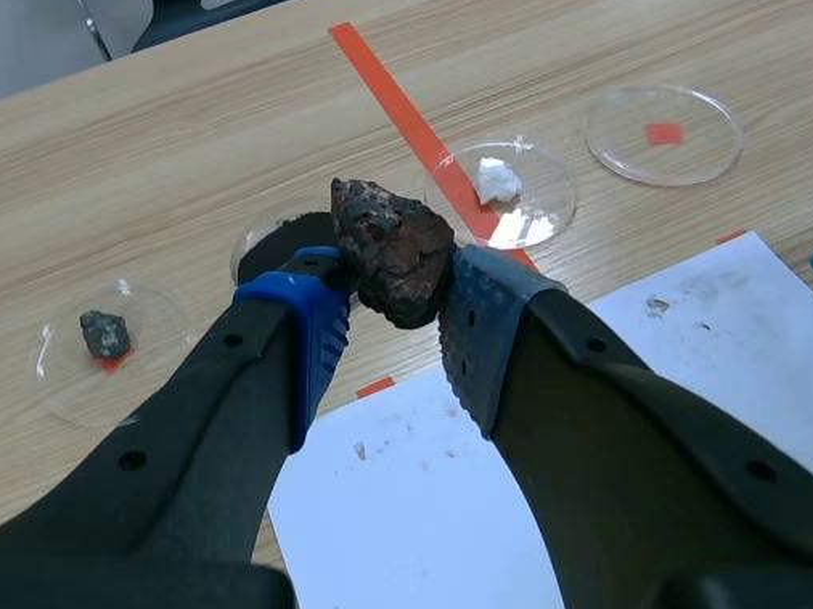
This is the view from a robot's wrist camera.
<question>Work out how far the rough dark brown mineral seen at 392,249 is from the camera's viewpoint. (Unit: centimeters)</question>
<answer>13.4 cm</answer>
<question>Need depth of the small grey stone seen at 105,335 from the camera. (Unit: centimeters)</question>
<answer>34.6 cm</answer>
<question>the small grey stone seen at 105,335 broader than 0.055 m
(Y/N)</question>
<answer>N</answer>
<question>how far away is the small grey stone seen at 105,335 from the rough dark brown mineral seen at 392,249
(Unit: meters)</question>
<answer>0.257 m</answer>
